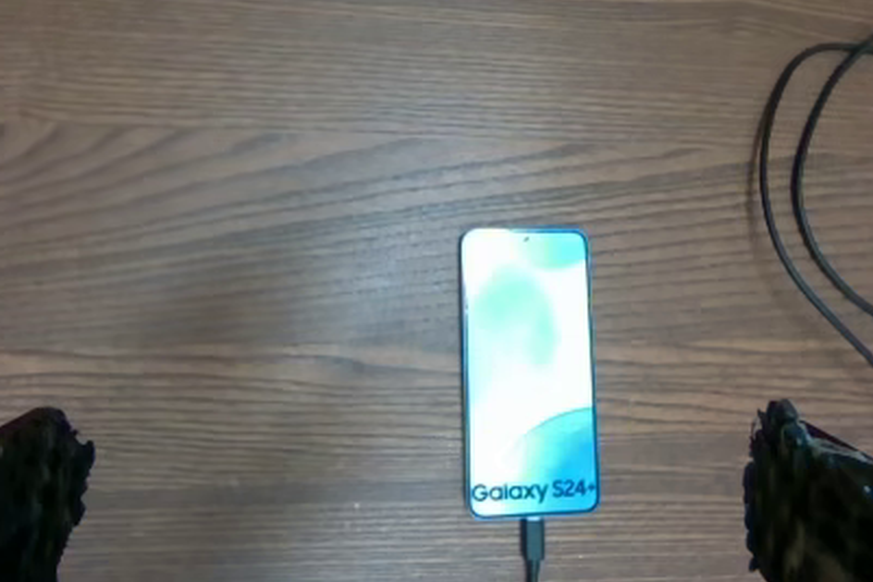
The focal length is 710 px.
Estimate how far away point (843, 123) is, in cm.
46.9
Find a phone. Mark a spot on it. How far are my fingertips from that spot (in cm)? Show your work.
Where the fingertips would meet: at (417, 450), depth ~ 9.5 cm
Phone: at (525, 282), depth ~ 40.7 cm
Ahead = object depth - fingertip depth = 40.7 - 9.5 = 31.2 cm
Right of the fingertips ~ 5.9 cm
Down from the fingertips ~ 1.4 cm
Distance = sqrt(ahead**2 + right**2 + down**2) = sqrt(31.2**2 + 5.9**2 + 1.4**2) = 31.8 cm
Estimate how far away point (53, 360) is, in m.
0.367
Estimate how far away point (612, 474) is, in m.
0.405
